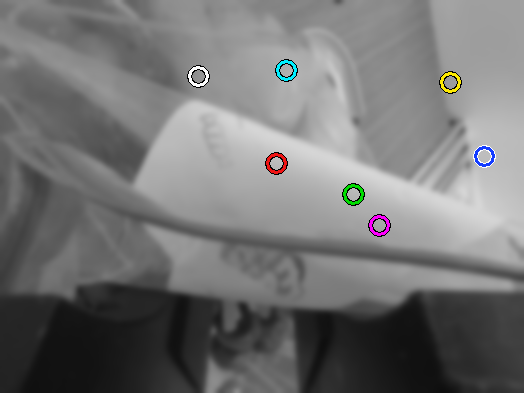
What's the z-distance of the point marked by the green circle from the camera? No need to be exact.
78 millimetres.
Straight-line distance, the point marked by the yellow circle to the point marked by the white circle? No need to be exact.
470 millimetres.
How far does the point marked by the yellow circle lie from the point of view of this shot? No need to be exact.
505 millimetres.
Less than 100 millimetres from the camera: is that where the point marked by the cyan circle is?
No.
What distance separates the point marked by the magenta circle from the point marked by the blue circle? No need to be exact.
586 millimetres.
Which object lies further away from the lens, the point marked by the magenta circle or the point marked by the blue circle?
The point marked by the blue circle.
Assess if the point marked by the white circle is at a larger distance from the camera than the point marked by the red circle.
Yes.
